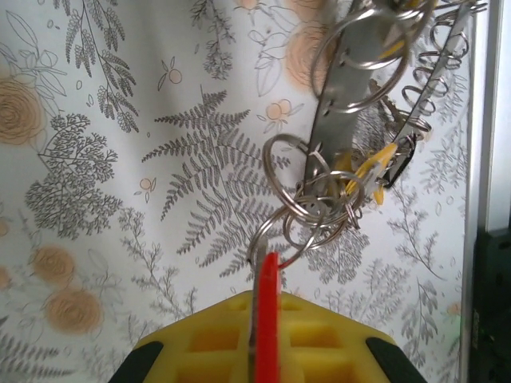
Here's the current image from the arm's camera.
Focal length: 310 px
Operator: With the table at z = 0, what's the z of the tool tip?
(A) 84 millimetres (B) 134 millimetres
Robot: B
